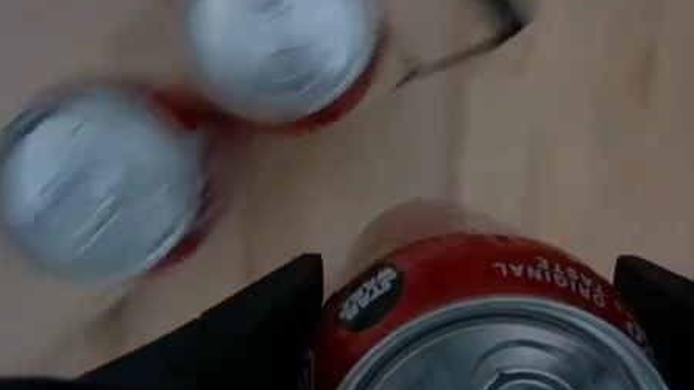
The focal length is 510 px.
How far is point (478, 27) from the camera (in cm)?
32.6
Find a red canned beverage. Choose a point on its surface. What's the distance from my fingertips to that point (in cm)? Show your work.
Where the fingertips would meet: at (471, 283), depth ≈ 11.0 cm
Red canned beverage: at (492, 376), depth ≈ 7.2 cm
Ahead = object depth − fingertip depth = 7.2 − 11.0 = -3.8 cm
Right of the fingertips ≈ 0.0 cm
Down from the fingertips ≈ 0.7 cm
Distance = √(ahead² + right² + down²) = √((-3.8)² + 0.0² + 0.7²) = 3.9 cm
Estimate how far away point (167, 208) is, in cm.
14.7
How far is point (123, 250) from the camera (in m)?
0.145
